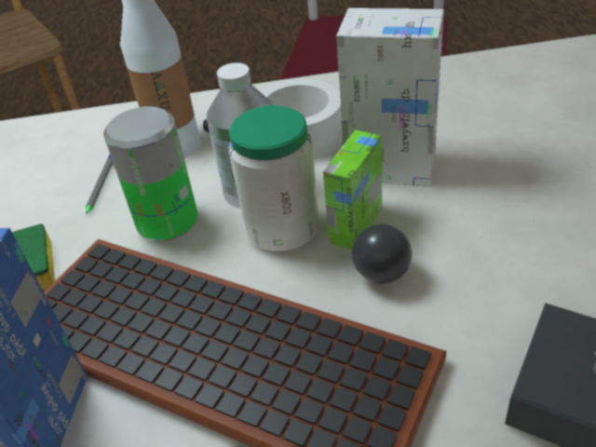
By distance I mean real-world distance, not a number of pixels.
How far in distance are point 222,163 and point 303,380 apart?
25.3 centimetres

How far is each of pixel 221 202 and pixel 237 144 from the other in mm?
149

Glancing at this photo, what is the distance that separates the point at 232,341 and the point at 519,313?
242 mm

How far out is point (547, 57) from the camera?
858mm

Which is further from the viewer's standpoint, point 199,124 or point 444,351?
point 199,124

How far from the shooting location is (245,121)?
1.886ft

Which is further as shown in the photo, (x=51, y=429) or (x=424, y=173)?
(x=424, y=173)

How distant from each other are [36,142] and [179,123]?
21.4cm

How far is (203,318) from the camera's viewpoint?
54.8 cm

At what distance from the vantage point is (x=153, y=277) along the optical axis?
593 mm

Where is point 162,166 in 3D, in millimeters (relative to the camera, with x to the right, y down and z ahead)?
(-125, -53, 594)

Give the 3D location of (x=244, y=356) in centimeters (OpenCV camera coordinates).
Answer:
(-4.3, 10.6, 51.4)

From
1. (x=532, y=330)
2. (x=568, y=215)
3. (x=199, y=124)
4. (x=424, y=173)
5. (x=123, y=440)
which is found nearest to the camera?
(x=123, y=440)

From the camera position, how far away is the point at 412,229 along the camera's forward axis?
2.072 ft

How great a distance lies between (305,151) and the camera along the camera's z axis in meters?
0.565

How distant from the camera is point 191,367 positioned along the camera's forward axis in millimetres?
515

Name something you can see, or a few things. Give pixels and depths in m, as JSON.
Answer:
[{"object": "box", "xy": [353, 188], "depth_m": 0.570}, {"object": "pen", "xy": [99, 184], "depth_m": 0.722}]

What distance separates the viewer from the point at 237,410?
47.8 centimetres
